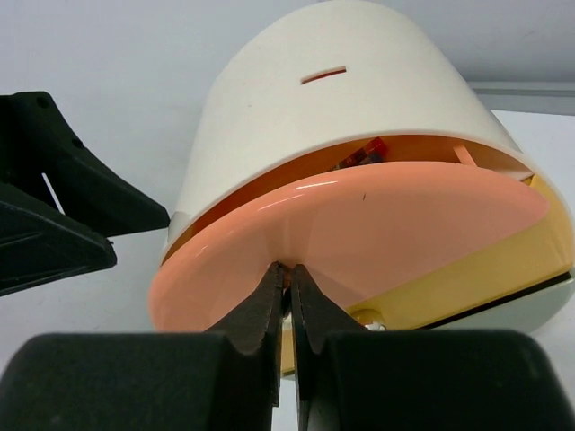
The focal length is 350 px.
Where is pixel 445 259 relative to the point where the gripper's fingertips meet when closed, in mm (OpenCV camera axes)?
(69, -4, 6)

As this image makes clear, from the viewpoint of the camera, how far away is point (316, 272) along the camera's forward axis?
0.492 feet

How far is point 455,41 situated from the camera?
1.440 ft

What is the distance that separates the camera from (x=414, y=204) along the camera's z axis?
4.98 inches

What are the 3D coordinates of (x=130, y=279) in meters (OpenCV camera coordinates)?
(-0.258, 0.095, 0.556)

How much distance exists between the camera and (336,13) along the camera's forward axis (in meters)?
0.217

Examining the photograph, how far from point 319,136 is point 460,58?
0.419 metres

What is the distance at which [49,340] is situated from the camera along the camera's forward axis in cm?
3.4

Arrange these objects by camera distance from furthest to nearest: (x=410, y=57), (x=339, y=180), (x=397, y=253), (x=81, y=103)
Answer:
(x=81, y=103) → (x=410, y=57) → (x=397, y=253) → (x=339, y=180)

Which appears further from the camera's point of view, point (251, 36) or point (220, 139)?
point (251, 36)

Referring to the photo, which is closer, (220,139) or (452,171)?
(452,171)

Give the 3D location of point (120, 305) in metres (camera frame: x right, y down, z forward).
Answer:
(-0.277, 0.137, 0.561)

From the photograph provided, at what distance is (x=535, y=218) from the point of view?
5.48 inches

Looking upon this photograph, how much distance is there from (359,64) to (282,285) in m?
0.112

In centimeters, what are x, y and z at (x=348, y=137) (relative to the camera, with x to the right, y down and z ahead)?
(2.0, -3.0, 13.0)

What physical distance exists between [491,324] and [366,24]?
19.2 centimetres

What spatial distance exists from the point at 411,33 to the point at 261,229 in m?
0.160

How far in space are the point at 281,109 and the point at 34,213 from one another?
12.5 centimetres

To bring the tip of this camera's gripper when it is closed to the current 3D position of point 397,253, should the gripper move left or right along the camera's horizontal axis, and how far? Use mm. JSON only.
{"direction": "right", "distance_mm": 46}

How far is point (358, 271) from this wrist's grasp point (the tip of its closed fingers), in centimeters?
3.1

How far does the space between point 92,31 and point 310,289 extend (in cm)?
48.1

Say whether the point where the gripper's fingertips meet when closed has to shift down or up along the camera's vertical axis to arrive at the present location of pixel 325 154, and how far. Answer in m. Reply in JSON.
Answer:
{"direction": "up", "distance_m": 0.047}

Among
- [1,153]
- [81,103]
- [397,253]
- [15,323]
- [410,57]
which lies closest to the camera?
[397,253]

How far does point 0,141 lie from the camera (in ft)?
0.671

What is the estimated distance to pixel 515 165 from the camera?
5.72 inches

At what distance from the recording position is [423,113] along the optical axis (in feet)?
0.444
